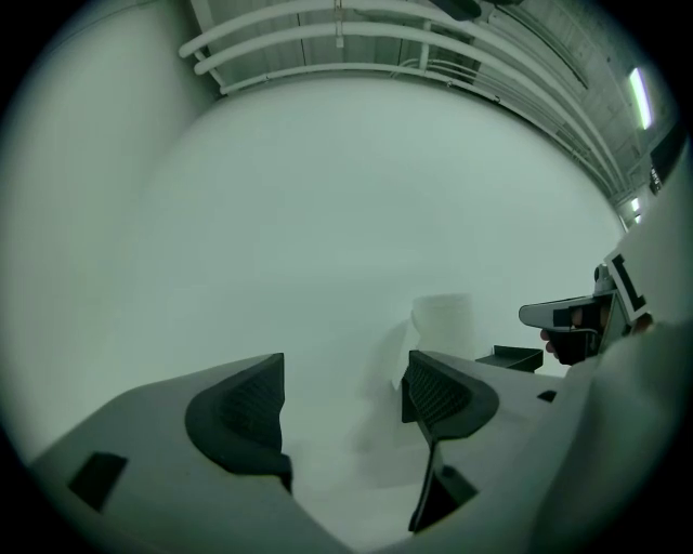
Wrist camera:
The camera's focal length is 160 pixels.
**Quick one: depth of the spot at pixel (328, 140)? Answer in centimetres. Number only.**
37.4

**What's the depth to the spot at pixel (305, 143)? Answer in centimetres. Number only.**
37.2

**camera to the spot at pixel (349, 253) distance pls
Answer in centimetres. Number only.**
26.6

**Say the depth of the spot at pixel (386, 258). Answer in centimetres. Number only.**
26.4

**Can you tell if the spot at pixel (257, 276) is more than 40 centimetres away from the camera? Answer yes or no.**
no

**Guess how far the spot at pixel (388, 147) is from the lens. Answer in centimetres. Number only.**
36.1

